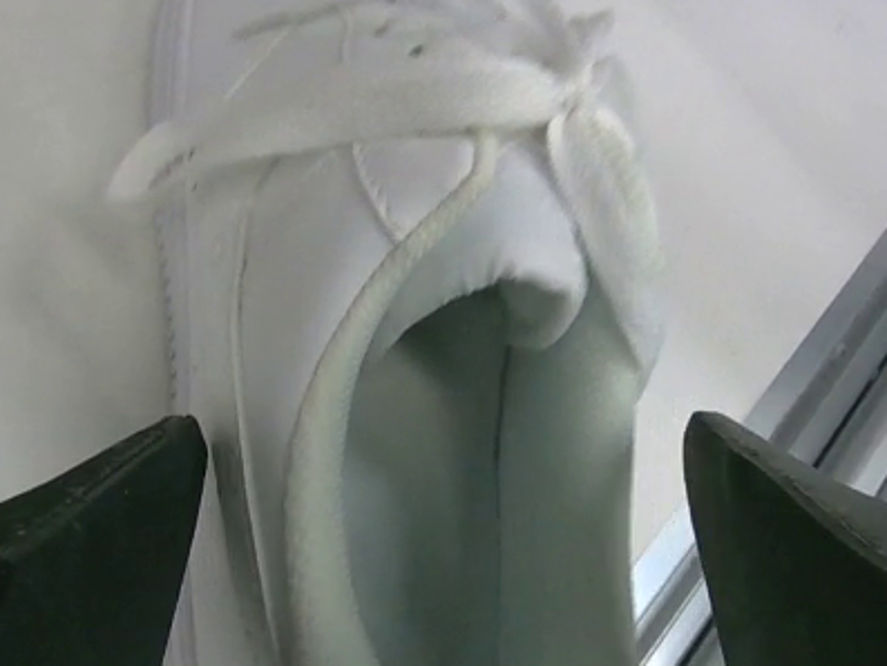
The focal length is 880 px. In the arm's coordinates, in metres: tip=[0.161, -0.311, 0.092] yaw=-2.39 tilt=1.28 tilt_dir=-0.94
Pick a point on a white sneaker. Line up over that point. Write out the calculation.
White sneaker: at (389, 166)
Where the gripper would land: (324, 513)
Gap right in the picture ≈ -0.018 m, ignoring height (the point only appears right of the landing spot because of the viewpoint)
Gap up in the picture ≈ 0.037 m
Picture right, in the arm's axes = (cos(yaw), sin(yaw)) = (cos(-2.39), sin(-2.39)) = (-0.731, -0.683)
Picture up, in the arm's axes = (-sin(yaw), cos(yaw)) = (0.683, -0.731)
Move = gap right × picture right + gap up × picture up = -0.018 × (-0.731, -0.683) + 0.037 × (0.683, -0.731) = (0.038, -0.015) m
New position = tip + move = (0.161, -0.311) + (0.038, -0.015) = (0.199, -0.326) m
Length of the move = √(0.038² + (-0.015)²) = 0.041 m
Lined up before the move (within 0.02 m)? 0.041 ≥ 0.02, so no
